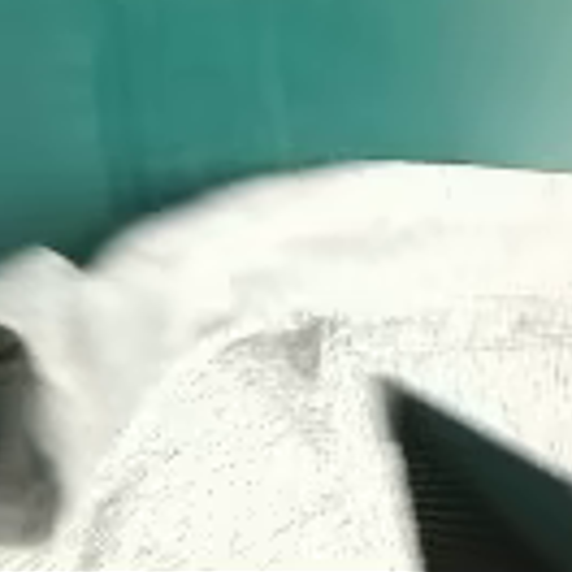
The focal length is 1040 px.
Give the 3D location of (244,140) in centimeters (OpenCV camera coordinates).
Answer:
(-1.3, -4.7, 33.5)

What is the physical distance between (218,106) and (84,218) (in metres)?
0.062

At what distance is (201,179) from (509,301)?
140 mm

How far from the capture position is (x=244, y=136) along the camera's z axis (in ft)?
1.100

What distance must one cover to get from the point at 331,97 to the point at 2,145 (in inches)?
4.83

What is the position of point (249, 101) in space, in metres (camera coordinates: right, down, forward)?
(-0.012, -0.060, 0.337)

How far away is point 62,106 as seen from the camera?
0.296 metres

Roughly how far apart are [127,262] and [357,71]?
0.387ft

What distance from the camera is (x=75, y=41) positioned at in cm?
30.0

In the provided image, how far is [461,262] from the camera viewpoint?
38.9 cm

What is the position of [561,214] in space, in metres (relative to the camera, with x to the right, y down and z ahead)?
(0.110, -0.029, 0.426)

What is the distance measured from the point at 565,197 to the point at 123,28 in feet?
0.670

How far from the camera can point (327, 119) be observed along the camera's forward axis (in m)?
0.356

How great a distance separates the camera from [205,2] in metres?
0.329

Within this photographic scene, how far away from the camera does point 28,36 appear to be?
29.0 centimetres

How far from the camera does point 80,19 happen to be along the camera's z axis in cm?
30.1

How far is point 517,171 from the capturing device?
0.413 m
